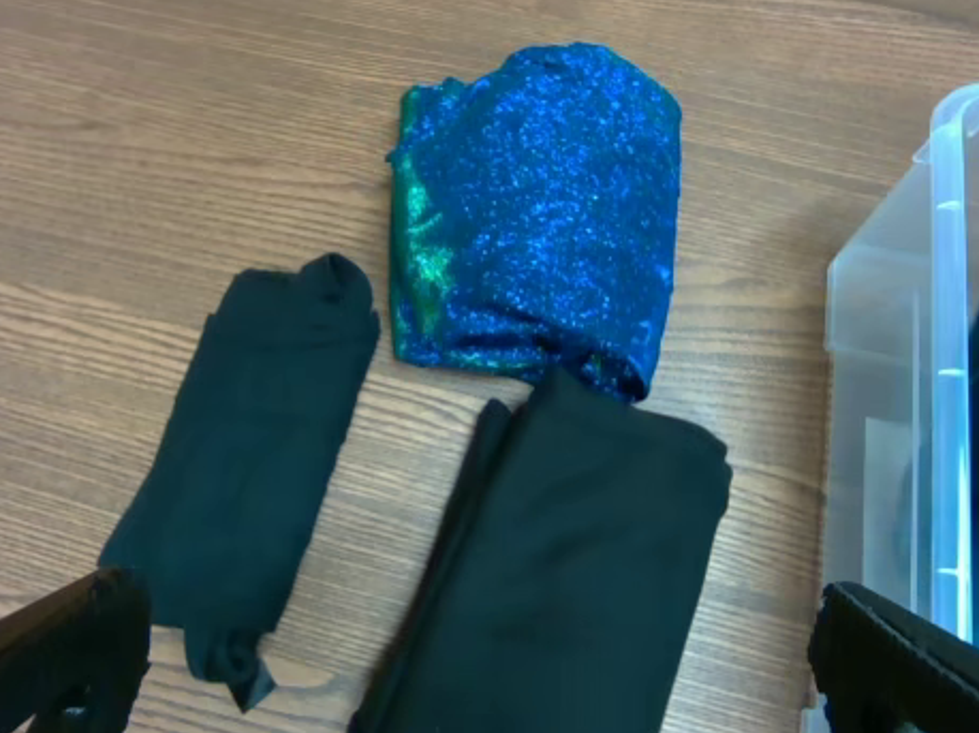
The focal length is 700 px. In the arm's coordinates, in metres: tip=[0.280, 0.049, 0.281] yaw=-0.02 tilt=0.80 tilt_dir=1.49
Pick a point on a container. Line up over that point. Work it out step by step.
Container: pixel (911, 272)
Where the gripper would land: (444, 608)
Gap right in the image: about 0.224 m
Gap up in the image: about 0.157 m
Image right, in the arm's axes = (cos(yaw), sin(yaw)) = (cos(-0.02), sin(-0.02)) = (1.000, -0.020)
Image up, in the arm's axes = (-sin(yaw), cos(yaw)) = (0.020, 1.000)
Move = gap right * image right + gap up * image up = 0.224 * (1.000, -0.020) + 0.157 * (0.020, 1.000) = (0.227, 0.153) m
New position = tip + move = (0.280, 0.049) + (0.227, 0.153) = (0.507, 0.202) m
Distance to move = sqrt(0.227^2 + 0.153^2) = 0.274 m
Already lined up (within 0.02 m)? 0.274 >= 0.02, so no
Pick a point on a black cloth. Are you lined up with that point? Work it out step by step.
Black cloth: pixel (216, 522)
Where the gripper would land: (444, 608)
Gap right in the image: about -0.117 m
Gap up in the image: about 0.041 m
Image right, in the arm's axes = (cos(yaw), sin(yaw)) = (cos(-0.02), sin(-0.02)) = (1.000, -0.020)
Image up, in the arm's axes = (-sin(yaw), cos(yaw)) = (0.020, 1.000)
Move = gap right * image right + gap up * image up = -0.117 * (1.000, -0.020) + 0.041 * (0.020, 1.000) = (-0.116, 0.043) m
New position = tip + move = (0.280, 0.049) + (-0.116, 0.043) = (0.164, 0.092) m
Distance to move = sqrt((-0.116)^2 + 0.043^2) = 0.124 m
Lined up (within 0.02 m)? 0.124 >= 0.02, so no
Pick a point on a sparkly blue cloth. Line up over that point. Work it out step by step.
Sparkly blue cloth: pixel (535, 157)
Where the gripper would land: (444, 608)
Gap right in the image: about 0.043 m
Gap up in the image: about 0.233 m
Image right, in the arm's axes = (cos(yaw), sin(yaw)) = (cos(-0.02), sin(-0.02)) = (1.000, -0.020)
Image up, in the arm's axes = (-sin(yaw), cos(yaw)) = (0.020, 1.000)
Move = gap right * image right + gap up * image up = 0.043 * (1.000, -0.020) + 0.233 * (0.020, 1.000) = (0.048, 0.232) m
New position = tip + move = (0.280, 0.049) + (0.048, 0.232) = (0.328, 0.281) m
Distance to move = sqrt(0.048^2 + 0.232^2) = 0.237 m
Already lined up (within 0.02 m)? 0.237 >= 0.02, so no
